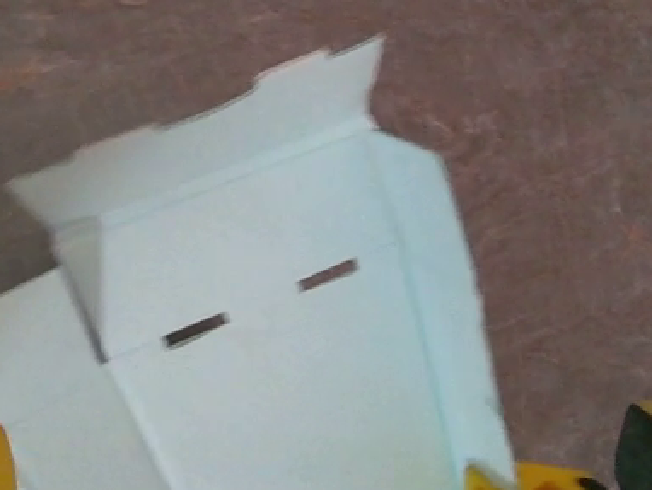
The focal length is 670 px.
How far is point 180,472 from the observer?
22.5 cm

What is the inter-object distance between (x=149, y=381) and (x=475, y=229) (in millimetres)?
220

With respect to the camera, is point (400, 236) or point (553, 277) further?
point (553, 277)

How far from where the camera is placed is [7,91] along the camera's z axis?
25.1 centimetres

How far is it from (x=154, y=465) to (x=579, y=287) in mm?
291

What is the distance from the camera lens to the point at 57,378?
7.51 inches

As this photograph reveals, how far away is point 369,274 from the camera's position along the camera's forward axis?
8.76 inches

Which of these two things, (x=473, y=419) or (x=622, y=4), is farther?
(x=622, y=4)

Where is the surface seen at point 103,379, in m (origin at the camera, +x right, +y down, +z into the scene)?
(-0.067, 0.040, 0.202)

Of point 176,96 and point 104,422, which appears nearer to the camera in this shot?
point 104,422

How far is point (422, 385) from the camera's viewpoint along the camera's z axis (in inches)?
9.73

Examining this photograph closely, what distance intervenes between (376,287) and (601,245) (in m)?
0.261

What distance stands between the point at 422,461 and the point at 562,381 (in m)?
0.171

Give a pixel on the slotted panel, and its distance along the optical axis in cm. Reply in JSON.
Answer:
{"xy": [261, 342], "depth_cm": 22.0}

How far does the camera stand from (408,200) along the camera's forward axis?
0.204 meters

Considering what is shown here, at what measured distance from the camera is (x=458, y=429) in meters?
0.249

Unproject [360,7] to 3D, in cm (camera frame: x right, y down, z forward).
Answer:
(1.9, -12.6, 34.8)

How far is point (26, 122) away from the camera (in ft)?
0.832
